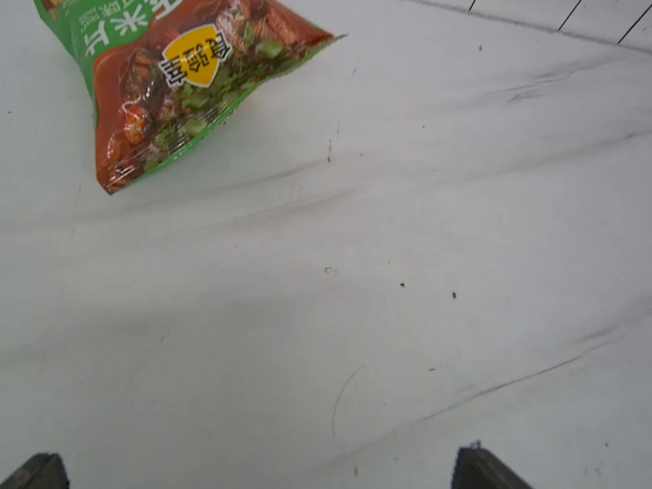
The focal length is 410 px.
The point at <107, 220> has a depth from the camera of 17.4 centimetres.
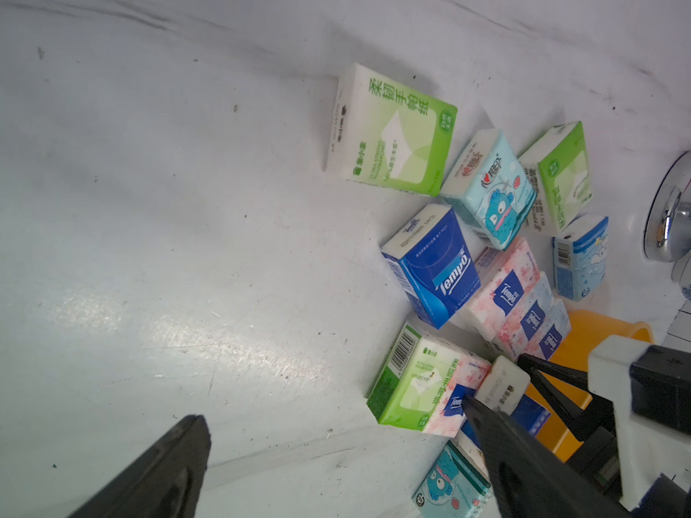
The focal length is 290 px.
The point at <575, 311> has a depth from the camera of 36.6 centimetres.
